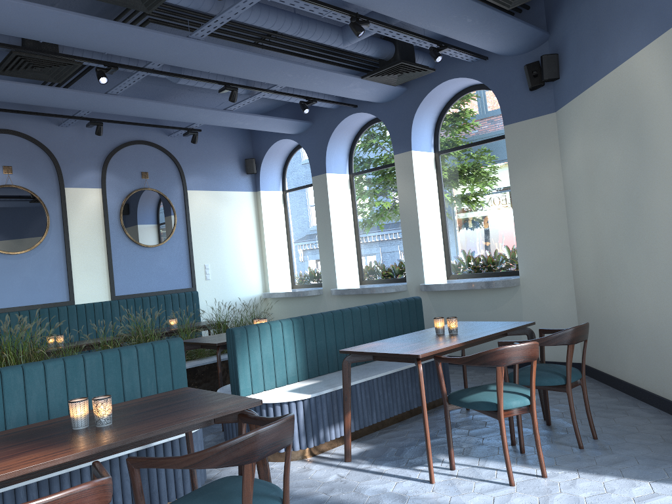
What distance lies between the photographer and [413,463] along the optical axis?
12.4 feet

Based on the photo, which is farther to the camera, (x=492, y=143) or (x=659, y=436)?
(x=492, y=143)

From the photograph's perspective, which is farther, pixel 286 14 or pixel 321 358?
pixel 286 14

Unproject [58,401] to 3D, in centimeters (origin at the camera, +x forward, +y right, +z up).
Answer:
(333, -159, -85)

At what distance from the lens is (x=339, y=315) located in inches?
194

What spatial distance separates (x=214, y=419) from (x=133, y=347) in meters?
1.26

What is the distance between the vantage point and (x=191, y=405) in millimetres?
2689

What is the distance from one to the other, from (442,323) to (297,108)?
550 centimetres

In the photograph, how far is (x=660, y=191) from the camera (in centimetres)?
417

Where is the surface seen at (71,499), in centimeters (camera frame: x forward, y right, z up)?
(161, -73, -68)

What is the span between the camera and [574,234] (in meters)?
5.80

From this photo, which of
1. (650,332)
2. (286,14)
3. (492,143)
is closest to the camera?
(650,332)

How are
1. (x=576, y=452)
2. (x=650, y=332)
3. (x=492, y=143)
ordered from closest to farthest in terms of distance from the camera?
1. (x=576, y=452)
2. (x=650, y=332)
3. (x=492, y=143)

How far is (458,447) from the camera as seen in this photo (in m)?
4.01

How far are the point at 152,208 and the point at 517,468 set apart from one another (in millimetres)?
6446

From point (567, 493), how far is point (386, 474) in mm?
1071

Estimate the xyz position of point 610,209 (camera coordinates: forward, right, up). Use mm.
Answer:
(4967, 2344, 367)

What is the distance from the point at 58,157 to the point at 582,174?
6.30m

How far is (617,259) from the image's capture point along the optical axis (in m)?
4.94

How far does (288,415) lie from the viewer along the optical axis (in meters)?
2.18

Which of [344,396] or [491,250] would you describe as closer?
[344,396]

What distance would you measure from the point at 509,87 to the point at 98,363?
5.01 meters

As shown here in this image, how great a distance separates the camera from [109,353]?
3560mm
